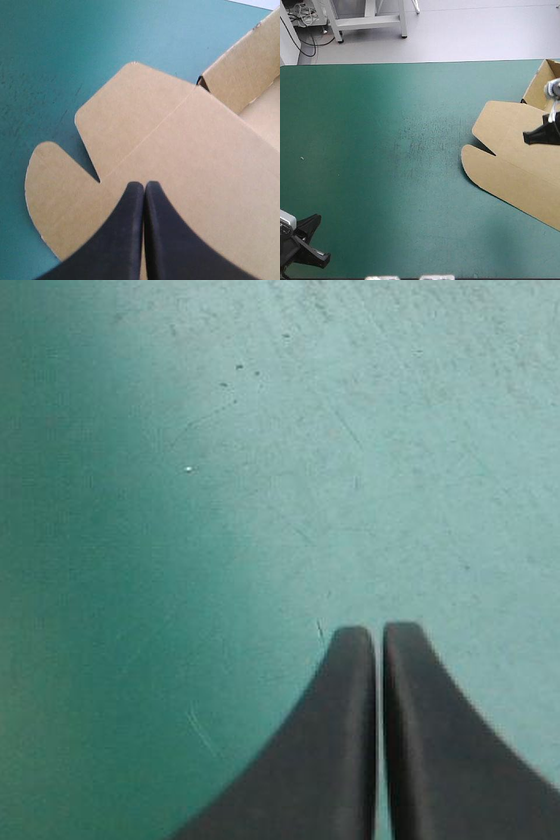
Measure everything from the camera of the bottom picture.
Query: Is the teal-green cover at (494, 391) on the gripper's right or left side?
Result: Right.
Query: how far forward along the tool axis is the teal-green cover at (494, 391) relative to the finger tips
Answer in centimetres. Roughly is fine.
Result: Approximately 24 centimetres.
